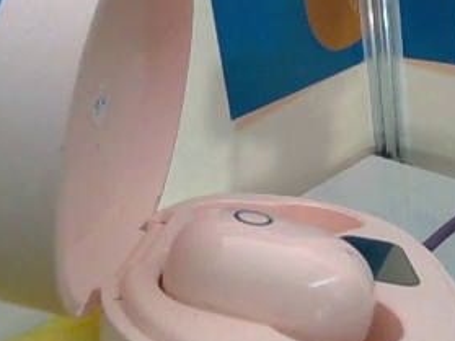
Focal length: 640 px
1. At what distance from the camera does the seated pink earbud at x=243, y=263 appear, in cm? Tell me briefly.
About 6.1 cm.
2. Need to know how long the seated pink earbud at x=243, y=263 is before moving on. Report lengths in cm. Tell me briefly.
I'd guess 2.1 cm.
